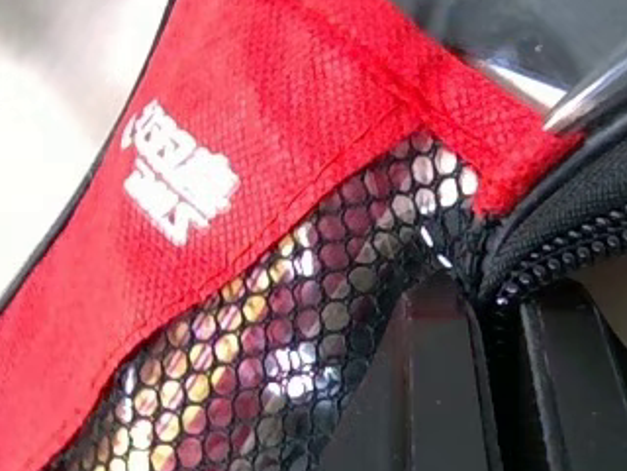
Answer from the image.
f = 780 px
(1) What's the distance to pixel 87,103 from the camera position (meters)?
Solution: Approx. 0.208 meters.
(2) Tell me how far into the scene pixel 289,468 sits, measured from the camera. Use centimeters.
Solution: Approx. 10.4 centimeters.
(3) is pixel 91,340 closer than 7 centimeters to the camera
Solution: No.
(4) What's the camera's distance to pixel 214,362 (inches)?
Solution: Approx. 4.5 inches.
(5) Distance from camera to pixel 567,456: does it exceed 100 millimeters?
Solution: No.
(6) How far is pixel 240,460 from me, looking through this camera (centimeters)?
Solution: Approx. 10.8 centimeters.
